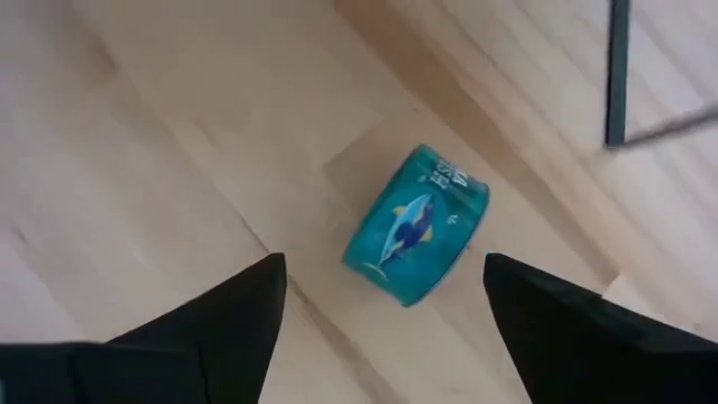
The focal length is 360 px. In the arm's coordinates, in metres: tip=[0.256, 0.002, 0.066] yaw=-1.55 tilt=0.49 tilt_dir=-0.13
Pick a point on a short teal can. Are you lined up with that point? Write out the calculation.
Short teal can: pixel (417, 226)
Where the gripper would land: (380, 262)
Offset right in the image ~ 0.013 m
Offset up in the image ~ 0.014 m
Image right, in the arm's axes = (cos(yaw), sin(yaw)) = (cos(-1.55), sin(-1.55)) = (0.021, -1.000)
Image up, in the arm's axes = (-sin(yaw), cos(yaw)) = (1.000, 0.021)
Move = offset right * image right + offset up * image up = 0.013 * (0.021, -1.000) + 0.014 * (1.000, 0.021) = (0.014, -0.013) m
Target = tip + move = (0.256, 0.002) + (0.014, -0.013) = (0.270, -0.011) m
Distance to move = sqrt(0.014**2 + (-0.013)**2) = 0.019 m
Lined up (within 0.02 m)? 0.019 < 0.02, so yes
